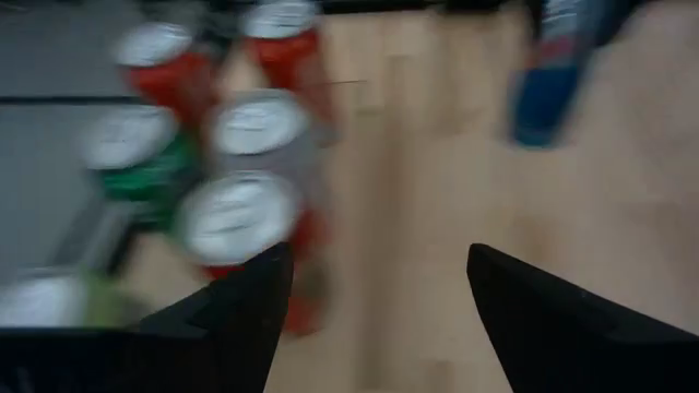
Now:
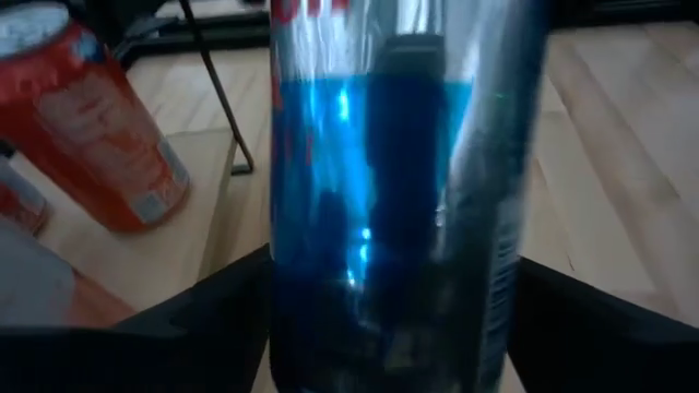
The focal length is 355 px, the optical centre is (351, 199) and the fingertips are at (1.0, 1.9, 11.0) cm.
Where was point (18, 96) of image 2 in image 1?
[289, 58]
